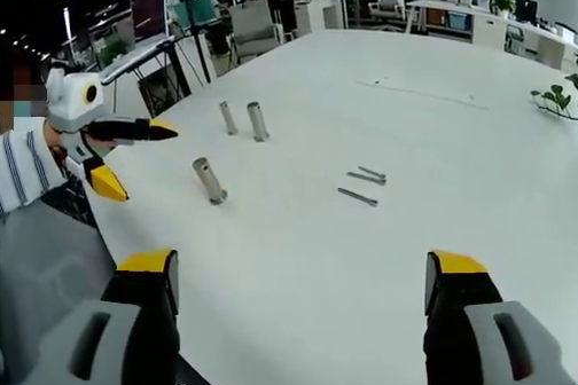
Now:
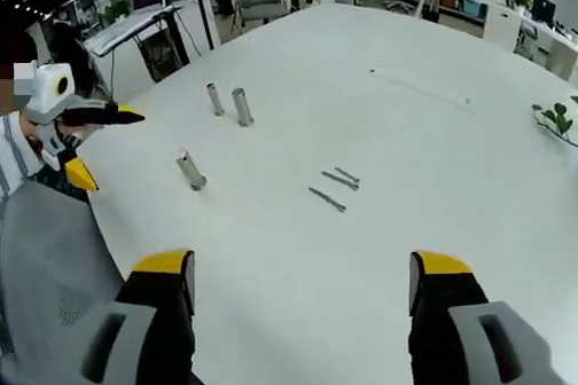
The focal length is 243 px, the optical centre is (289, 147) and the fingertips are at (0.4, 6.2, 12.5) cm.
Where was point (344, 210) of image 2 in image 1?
[376, 204]
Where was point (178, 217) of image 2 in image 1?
[198, 231]
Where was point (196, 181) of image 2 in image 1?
[216, 195]
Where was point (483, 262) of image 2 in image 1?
[503, 244]
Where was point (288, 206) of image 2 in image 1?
[318, 208]
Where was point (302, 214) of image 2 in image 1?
[333, 214]
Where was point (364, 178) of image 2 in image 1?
[388, 173]
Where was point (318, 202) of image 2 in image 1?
[348, 200]
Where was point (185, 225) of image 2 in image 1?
[206, 239]
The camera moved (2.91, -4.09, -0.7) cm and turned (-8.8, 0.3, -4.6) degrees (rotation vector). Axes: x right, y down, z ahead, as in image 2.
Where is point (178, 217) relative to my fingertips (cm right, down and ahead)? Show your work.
Same point in image 1: (198, 231)
Lens distortion: noticeable, but triangulation still works here
With the camera's turn undone = (198, 231) rotated by (8.8, -0.3, 4.6) degrees = (195, 184)
Shift in y = 184 − 217 = -33 px
Pixels from centre = 184 − 147 = 37 px
Depth = (focal length × move down − pixels from centre × move ahead) ÷ shift = (243 × (-4.09) − 37 × (-0.7)) ÷ (-33) = (-993.87 − (-25.9)) ÷ (-33) = -967.97 ÷ (-33) = 29.3 cm
Right of the camera ≈ -15.0 cm
Down from the camera ≈ 9.4 cm
Offset = (right, down, depth) − fingertips = (-15.0, 9.4, 29.3) − (0.4, 6.2, 12.5) = (-15.4, 3.2, 16.8) cm
Would closing now pinch that exact spot? no
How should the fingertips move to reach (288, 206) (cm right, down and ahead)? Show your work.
Same point in image 1: (318, 208)
Lens distortion: small
With the camera's turn undone = (318, 208) rotated by (8.8, -0.3, 4.6) degrees = (313, 172)
Shift in y = 172 − 206 = -34 px
Pixels from centre = 172 − 147 = 25 px
Depth = (focal length × move down − pixels from centre × move ahead) ÷ shift = (243 × (-4.09) − 25 × (-0.7)) ÷ (-34) = (-993.87 − (-17.5)) ÷ (-34) = -976.37 ÷ (-34) = 28.7 cm
Right of the camera ≈ -0.1 cm
Down from the camera ≈ 7.2 cm
Offset = (right, down, depth) − fingertips = (-0.1, 7.2, 28.7) − (0.4, 6.2, 12.5) = (-0.5, 1.0, 16.2) cm
Would closing now pinch that exact spot? no
